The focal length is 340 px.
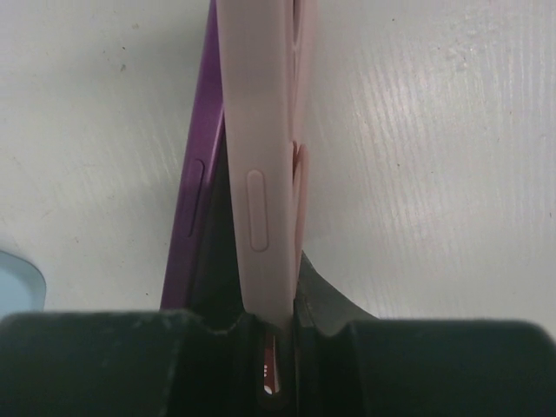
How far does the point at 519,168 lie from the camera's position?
0.410ft

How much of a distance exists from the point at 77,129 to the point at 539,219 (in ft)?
0.606

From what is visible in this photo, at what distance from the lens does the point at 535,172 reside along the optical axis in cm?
12.5

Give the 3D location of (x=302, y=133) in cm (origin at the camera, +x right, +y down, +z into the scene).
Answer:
(0.9, -2.9, 12.5)

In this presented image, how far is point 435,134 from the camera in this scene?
123mm

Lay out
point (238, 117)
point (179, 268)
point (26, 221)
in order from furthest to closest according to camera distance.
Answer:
point (26, 221), point (179, 268), point (238, 117)

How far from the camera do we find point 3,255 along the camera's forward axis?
0.155 m

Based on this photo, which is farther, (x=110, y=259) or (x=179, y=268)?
(x=110, y=259)

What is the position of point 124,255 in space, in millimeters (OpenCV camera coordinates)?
(-69, 19, 150)

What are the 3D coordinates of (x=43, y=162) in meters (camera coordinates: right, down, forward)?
(-0.097, -0.021, 0.138)

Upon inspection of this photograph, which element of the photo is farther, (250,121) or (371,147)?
(371,147)

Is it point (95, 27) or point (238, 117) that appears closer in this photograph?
point (238, 117)

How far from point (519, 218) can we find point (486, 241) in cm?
1.5

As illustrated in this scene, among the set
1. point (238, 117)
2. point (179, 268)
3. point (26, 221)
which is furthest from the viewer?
point (26, 221)

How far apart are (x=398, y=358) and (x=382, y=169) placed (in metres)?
0.105

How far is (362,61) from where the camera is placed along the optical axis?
11.6 centimetres

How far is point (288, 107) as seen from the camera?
6.0 centimetres

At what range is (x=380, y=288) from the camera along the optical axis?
0.477ft

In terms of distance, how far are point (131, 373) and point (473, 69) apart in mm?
133

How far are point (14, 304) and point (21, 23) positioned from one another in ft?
0.405

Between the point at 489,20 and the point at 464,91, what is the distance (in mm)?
22

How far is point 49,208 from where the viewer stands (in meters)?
0.145

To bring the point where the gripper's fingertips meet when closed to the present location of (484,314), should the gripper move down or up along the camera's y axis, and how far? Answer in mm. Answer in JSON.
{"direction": "down", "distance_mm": 26}

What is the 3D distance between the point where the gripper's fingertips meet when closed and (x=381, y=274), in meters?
0.046

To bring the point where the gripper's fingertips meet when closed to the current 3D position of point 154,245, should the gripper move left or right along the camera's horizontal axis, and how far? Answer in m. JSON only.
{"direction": "left", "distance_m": 0.053}

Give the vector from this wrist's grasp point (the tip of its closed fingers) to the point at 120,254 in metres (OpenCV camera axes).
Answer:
(-0.069, 0.001, 0.000)

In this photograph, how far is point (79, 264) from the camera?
6.03 inches
